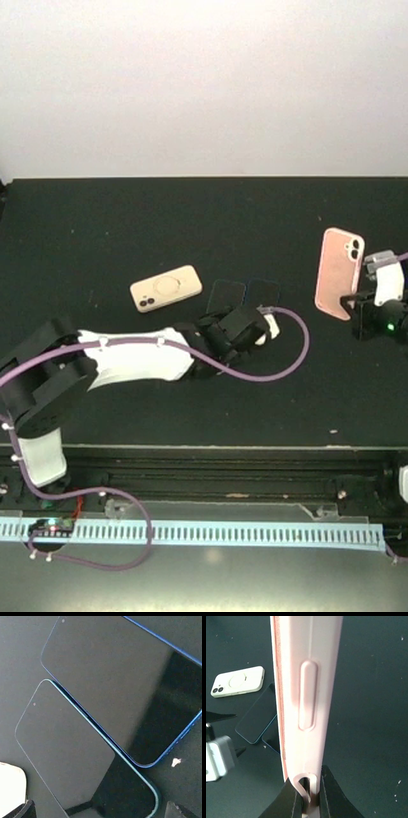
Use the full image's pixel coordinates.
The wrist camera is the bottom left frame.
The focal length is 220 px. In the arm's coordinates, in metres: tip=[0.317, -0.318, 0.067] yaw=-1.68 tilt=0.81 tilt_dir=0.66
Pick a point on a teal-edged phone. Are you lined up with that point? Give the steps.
Teal-edged phone: pixel (82, 777)
Going straight down, the gripper lands at: (148, 800)
Offset right in the picture ≈ -0.058 m
Offset up in the picture ≈ 0.011 m
Picture right, in the arm's axes = (cos(yaw), sin(yaw)) = (cos(-1.68), sin(-1.68)) = (-0.109, -0.994)
Picture up, in the arm's axes = (-sin(yaw), cos(yaw)) = (0.994, -0.109)
Move = offset right · picture right + offset up · picture up = -0.058 · (-0.109, -0.994) + 0.011 · (0.994, -0.109) = (0.017, 0.056) m
New position = tip + move = (0.317, -0.318) + (0.017, 0.056) = (0.334, -0.262) m
Distance to move = √(0.017² + 0.056²) = 0.059 m
Lined up (within 0.02 m)? 0.059 ≥ 0.02, so no
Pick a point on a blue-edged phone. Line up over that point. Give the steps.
Blue-edged phone: pixel (132, 688)
Going straight down, the gripper lands at: (148, 800)
Offset right in the picture ≈ -0.010 m
Offset up in the picture ≈ 0.072 m
Picture right, in the arm's axes = (cos(yaw), sin(yaw)) = (cos(-1.68), sin(-1.68)) = (-0.109, -0.994)
Picture up, in the arm's axes = (-sin(yaw), cos(yaw)) = (0.994, -0.109)
Move = offset right · picture right + offset up · picture up = -0.010 · (-0.109, -0.994) + 0.072 · (0.994, -0.109) = (0.073, 0.002) m
New position = tip + move = (0.317, -0.318) + (0.073, 0.002) = (0.390, -0.316) m
Distance to move = √(0.073² + 0.002²) = 0.073 m
Lined up to begin with (within 0.02 m)? 0.073 ≥ 0.02, so no
